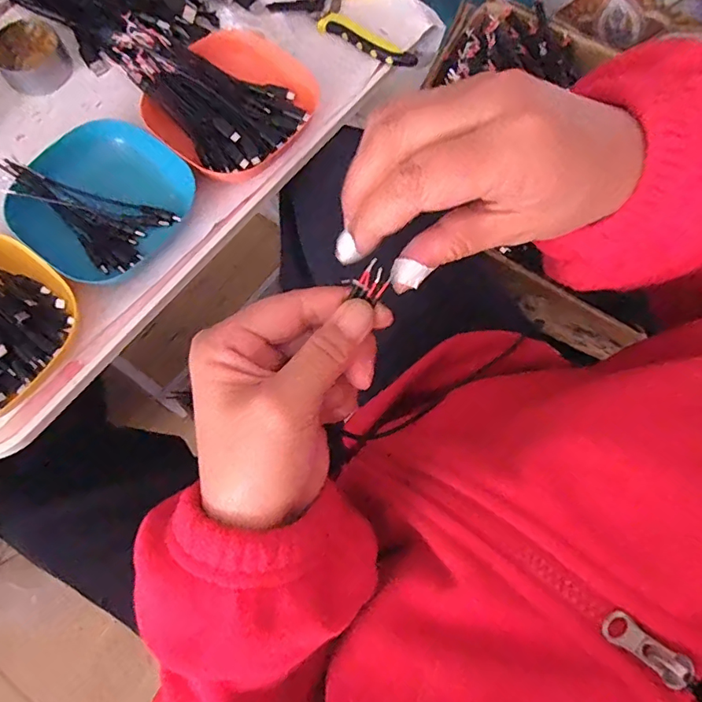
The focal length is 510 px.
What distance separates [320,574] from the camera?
8.37 inches

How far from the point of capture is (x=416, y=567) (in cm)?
23.1

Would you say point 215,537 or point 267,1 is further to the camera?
point 267,1

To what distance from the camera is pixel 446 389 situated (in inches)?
16.54

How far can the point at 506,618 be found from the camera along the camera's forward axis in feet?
0.625

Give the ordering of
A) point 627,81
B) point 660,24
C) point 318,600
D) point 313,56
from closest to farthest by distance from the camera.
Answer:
point 318,600
point 627,81
point 313,56
point 660,24

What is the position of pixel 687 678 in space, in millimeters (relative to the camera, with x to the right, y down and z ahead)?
(103, 100, 157)

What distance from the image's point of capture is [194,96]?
43.7 centimetres

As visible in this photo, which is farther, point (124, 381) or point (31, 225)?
point (124, 381)

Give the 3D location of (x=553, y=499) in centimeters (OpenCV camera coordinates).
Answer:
(8.4, 6.2, 21.3)

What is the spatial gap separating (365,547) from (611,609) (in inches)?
4.06

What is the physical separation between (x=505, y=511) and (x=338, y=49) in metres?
0.461

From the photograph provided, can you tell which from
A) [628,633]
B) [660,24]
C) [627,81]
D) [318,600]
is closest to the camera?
[628,633]

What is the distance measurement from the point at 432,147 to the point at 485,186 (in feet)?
0.081

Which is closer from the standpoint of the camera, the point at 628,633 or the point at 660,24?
the point at 628,633

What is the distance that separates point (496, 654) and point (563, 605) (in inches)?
1.20

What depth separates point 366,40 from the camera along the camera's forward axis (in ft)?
1.608

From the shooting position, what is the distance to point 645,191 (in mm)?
225

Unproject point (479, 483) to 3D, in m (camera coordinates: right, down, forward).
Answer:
(0.060, 0.062, 0.238)

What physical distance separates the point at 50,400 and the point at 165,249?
0.502ft

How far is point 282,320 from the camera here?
8.77 inches

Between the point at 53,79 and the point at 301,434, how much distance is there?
487mm

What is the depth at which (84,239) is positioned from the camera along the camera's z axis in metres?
0.418
